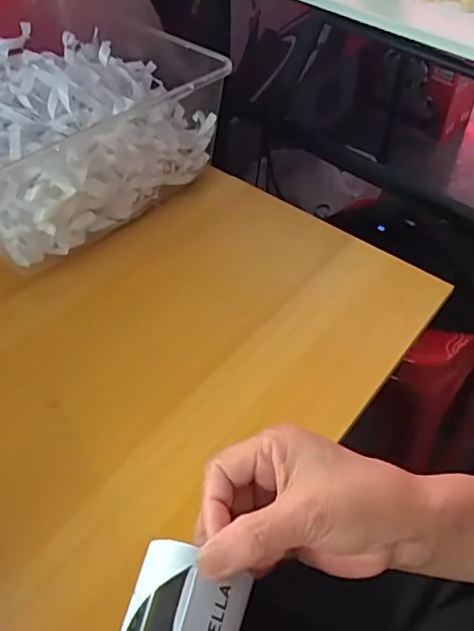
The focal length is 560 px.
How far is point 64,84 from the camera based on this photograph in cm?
53.2

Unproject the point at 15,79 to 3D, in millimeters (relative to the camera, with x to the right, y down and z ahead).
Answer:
(-216, -232, 554)

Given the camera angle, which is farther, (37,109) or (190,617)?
(37,109)

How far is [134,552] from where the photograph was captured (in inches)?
16.32

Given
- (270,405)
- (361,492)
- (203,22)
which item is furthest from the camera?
(203,22)

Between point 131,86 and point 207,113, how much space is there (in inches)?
3.36

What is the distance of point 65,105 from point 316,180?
84.4 cm

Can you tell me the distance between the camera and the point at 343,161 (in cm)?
84.7

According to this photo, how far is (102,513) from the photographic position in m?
0.433

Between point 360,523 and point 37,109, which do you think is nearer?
point 360,523

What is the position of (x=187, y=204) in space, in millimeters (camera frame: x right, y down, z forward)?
(-55, -126, 634)

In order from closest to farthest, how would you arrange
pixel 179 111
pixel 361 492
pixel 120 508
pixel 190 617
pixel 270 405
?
pixel 190 617 → pixel 361 492 → pixel 120 508 → pixel 270 405 → pixel 179 111

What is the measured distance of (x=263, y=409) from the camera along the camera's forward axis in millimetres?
504

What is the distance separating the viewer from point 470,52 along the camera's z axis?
56.4 cm

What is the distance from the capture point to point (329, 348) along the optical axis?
0.536 m

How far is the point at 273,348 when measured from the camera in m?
0.538

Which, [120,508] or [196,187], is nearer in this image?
[120,508]

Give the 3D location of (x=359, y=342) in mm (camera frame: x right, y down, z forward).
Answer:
(120, 26, 537)

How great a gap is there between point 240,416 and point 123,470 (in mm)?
104

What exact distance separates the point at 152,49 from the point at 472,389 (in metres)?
0.708

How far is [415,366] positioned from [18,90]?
0.507m

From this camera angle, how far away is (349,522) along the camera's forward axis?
0.924 ft

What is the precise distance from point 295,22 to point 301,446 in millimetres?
999
